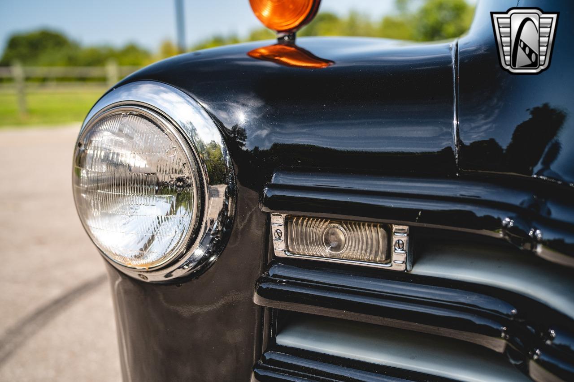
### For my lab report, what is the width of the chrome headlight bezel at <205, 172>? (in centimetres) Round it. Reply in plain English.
The true width of the chrome headlight bezel at <205, 172> is 20cm.

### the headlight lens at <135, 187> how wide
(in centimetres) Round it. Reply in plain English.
The width of the headlight lens at <135, 187> is 17cm.

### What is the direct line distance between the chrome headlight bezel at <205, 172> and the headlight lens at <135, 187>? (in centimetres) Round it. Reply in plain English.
The straight-line distance between the chrome headlight bezel at <205, 172> and the headlight lens at <135, 187> is 8cm.

